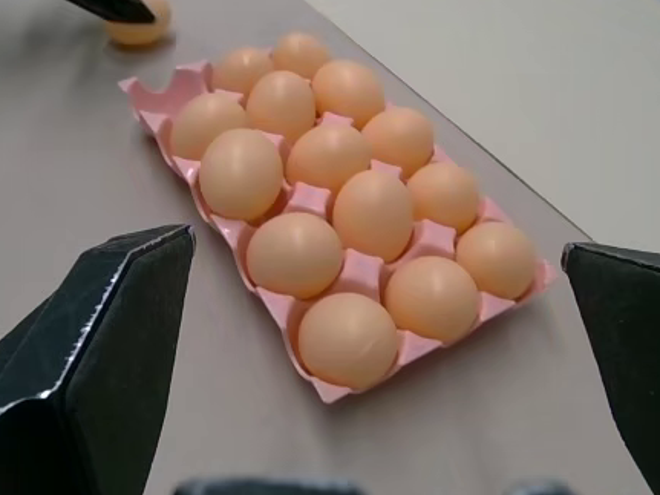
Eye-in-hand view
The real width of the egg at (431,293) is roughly 39mm.
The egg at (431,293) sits 252mm from the camera.
